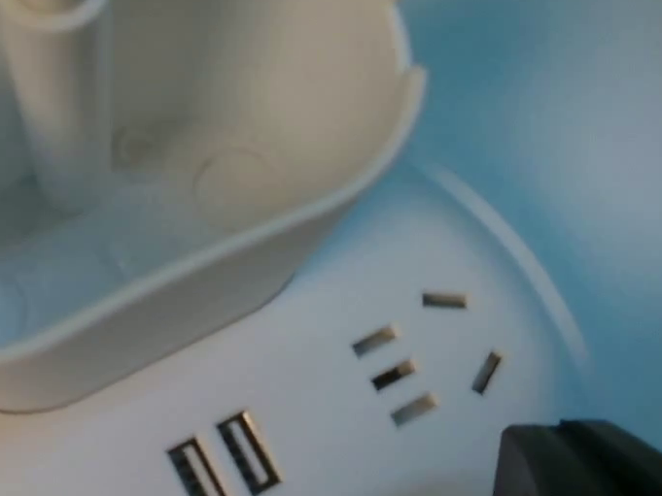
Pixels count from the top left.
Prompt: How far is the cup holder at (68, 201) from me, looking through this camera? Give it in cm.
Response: 12.4 cm

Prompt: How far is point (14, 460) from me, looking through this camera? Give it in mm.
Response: 117 mm

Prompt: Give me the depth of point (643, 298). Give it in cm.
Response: 18.2 cm

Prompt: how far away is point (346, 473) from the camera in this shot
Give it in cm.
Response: 12.7 cm

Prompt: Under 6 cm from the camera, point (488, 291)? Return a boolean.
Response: false

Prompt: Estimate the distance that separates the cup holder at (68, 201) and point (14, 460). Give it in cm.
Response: 3.8 cm

